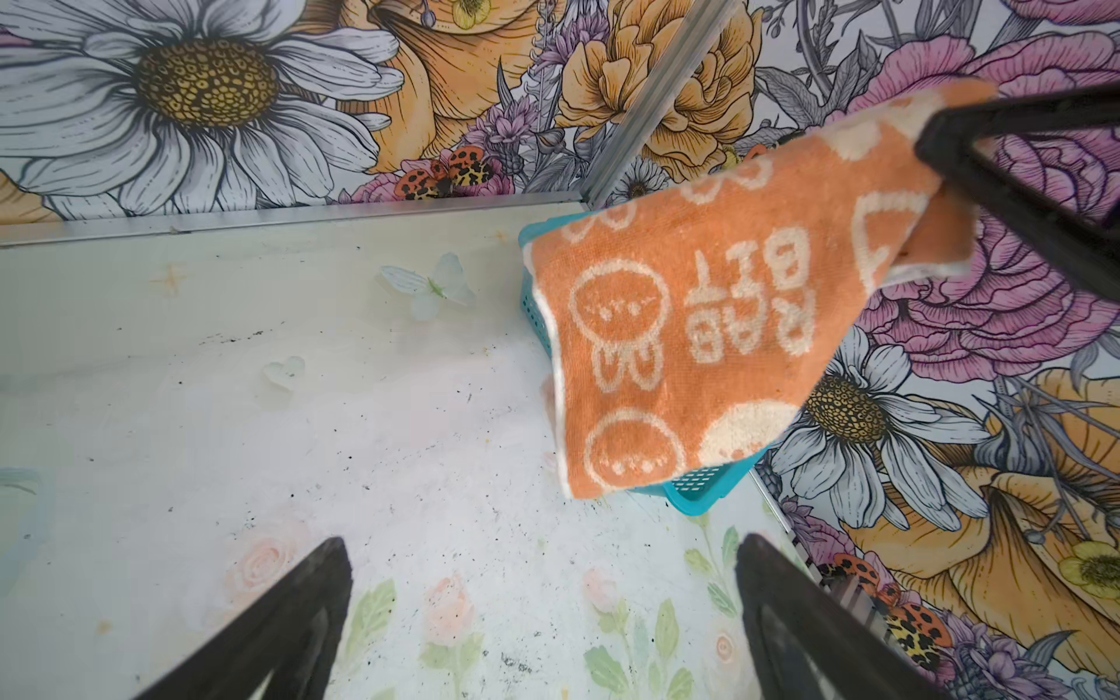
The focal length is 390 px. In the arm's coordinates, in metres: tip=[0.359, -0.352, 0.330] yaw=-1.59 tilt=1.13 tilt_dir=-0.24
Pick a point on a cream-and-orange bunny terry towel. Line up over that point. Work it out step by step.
Cream-and-orange bunny terry towel: at (702, 293)
Going straight down, the gripper lands at: (384, 615)
Gap right in the picture ~ 0.089 m
Gap up in the picture ~ 0.115 m
Picture right, in the arm's axes = (cos(yaw), sin(yaw)) = (cos(-1.59), sin(-1.59)) = (-0.019, -1.000)
Picture up, in the arm's axes = (-sin(yaw), cos(yaw)) = (1.000, -0.019)
Move = gap right * picture right + gap up * picture up = 0.089 * (-0.019, -1.000) + 0.115 * (1.000, -0.019) = (0.113, -0.091) m
Target = tip + move = (0.359, -0.352) + (0.113, -0.091) = (0.472, -0.443) m
Distance to move = sqrt(0.113**2 + (-0.091)**2) = 0.145 m
Lined up before moving (within 0.02 m)? 0.145 >= 0.02, so no
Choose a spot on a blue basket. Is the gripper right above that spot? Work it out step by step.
Blue basket: at (694, 492)
Going straight down, the gripper lands at: (384, 615)
Gap right in the picture ~ 0.274 m
Gap up in the picture ~ 0.098 m
Picture right, in the arm's axes = (cos(yaw), sin(yaw)) = (cos(-1.59), sin(-1.59)) = (-0.019, -1.000)
Picture up, in the arm's axes = (-sin(yaw), cos(yaw)) = (1.000, -0.019)
Move = gap right * picture right + gap up * picture up = 0.274 * (-0.019, -1.000) + 0.098 * (1.000, -0.019) = (0.093, -0.276) m
Target = tip + move = (0.359, -0.352) + (0.093, -0.276) = (0.452, -0.628) m
Distance to move = sqrt(0.093**2 + (-0.276)**2) = 0.291 m
Lined up (within 0.02 m)? 0.291 >= 0.02, so no
